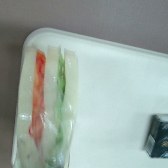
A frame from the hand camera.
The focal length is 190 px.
closer: the tray @ 117,87 or the sandwich @ 44,121 = the sandwich
farther item, the spot at 95,88 vs the spot at 65,59 = the spot at 95,88
sensor-to-spot at 124,167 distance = 0.34 metres
d(the sandwich @ 44,121, the tray @ 117,87) = 0.18 metres
range to the spot at 97,27 = 0.26 metres
